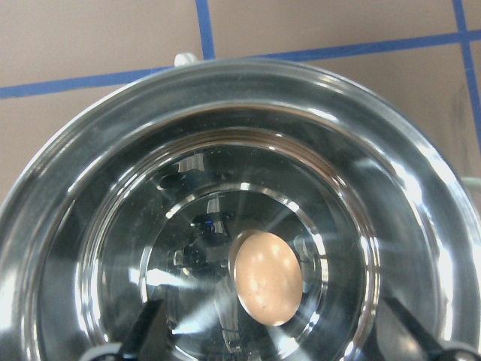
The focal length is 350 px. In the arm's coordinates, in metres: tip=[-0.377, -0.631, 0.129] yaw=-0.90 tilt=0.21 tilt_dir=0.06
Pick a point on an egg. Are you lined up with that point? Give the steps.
Egg: pixel (267, 277)
Where the gripper would land: (248, 275)
Error right in the image ~ 0.012 m
Error up in the image ~ -0.001 m
Image right, in the arm's axes = (cos(yaw), sin(yaw)) = (cos(-0.90), sin(-0.90)) = (0.622, -0.783)
Image up, in the arm's axes = (-sin(yaw), cos(yaw)) = (0.783, 0.622)
Move = error right * image right + error up * image up = 0.012 * (0.622, -0.783) + (-0.001) * (0.783, 0.622) = (0.007, -0.010) m
Goal = tip + move = (-0.377, -0.631) + (0.007, -0.010) = (-0.370, -0.641) m
Distance to move = sqrt(0.007**2 + (-0.010)**2) = 0.012 m
Lined up (within 0.02 m)? 0.012 < 0.02, so yes
